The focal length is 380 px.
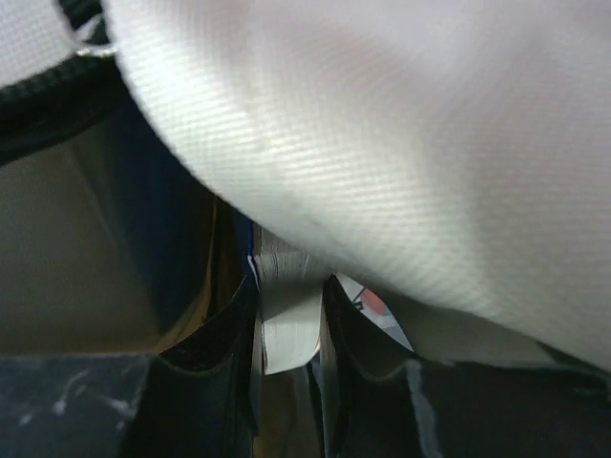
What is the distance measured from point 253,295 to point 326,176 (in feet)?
0.224

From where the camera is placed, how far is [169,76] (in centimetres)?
6.2

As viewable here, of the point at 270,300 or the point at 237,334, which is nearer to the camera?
the point at 237,334

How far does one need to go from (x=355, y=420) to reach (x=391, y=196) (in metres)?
0.041

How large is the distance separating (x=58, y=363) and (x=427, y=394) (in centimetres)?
3.6

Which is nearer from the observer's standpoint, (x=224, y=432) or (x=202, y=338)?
(x=224, y=432)

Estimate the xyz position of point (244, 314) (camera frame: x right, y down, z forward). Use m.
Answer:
(-0.016, 0.022, 0.101)

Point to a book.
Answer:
(291,336)

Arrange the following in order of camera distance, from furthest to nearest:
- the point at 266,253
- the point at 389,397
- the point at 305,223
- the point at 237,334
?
the point at 266,253 > the point at 237,334 > the point at 305,223 > the point at 389,397

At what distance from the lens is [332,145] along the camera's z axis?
0.061 meters

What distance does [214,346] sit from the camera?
0.261 feet

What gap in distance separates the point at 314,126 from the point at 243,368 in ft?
0.177

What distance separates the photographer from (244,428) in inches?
3.29

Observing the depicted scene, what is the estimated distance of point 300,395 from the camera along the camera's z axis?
24.4 centimetres

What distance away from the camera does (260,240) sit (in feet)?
0.389

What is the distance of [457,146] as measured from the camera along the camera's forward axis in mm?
60

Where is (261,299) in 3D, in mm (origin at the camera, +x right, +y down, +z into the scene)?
(-15, 23, 126)

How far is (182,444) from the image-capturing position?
1.99 inches
